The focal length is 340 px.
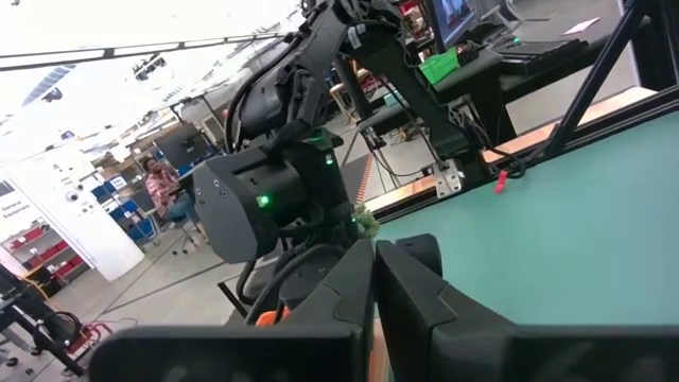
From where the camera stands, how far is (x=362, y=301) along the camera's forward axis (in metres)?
0.066

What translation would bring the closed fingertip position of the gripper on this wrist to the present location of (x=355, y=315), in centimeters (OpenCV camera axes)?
(-0.8, 0.2, -4.9)

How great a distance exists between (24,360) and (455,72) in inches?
171.87

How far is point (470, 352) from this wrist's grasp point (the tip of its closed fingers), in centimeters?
6.5

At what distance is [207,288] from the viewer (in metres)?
3.176

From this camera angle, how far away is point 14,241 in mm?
4091

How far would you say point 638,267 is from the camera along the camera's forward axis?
37.2cm

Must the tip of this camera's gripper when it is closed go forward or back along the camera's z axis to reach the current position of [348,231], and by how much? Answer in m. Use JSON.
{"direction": "forward", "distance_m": 0.198}

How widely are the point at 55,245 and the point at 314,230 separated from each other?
17.907 feet

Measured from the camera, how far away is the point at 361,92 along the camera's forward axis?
1.103 metres

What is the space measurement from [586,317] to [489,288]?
117mm

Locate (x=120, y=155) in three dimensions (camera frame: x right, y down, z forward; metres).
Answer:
(-2.955, -0.518, 4.532)

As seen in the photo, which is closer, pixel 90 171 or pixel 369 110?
pixel 369 110

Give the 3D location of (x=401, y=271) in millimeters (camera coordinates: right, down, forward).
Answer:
(14, 18, 81)

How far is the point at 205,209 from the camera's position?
9.77 inches

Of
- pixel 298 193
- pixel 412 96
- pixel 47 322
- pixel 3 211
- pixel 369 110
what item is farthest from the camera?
pixel 3 211

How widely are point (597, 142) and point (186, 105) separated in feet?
16.583

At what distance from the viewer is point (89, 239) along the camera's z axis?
14.239ft

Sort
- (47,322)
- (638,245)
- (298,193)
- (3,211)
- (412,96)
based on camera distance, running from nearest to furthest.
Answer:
(298,193)
(638,245)
(412,96)
(47,322)
(3,211)

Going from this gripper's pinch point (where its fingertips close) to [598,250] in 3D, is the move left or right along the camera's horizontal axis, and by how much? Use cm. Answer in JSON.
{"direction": "right", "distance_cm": 30.3}

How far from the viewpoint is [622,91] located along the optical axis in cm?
69.0

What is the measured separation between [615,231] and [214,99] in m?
5.176

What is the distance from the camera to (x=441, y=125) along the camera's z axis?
1.927ft

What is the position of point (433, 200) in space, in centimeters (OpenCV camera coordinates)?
(19.1, 1.2, 72.3)

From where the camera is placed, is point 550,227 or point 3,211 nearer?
point 550,227

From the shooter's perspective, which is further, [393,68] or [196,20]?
[196,20]

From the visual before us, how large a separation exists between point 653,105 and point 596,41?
35.7 centimetres
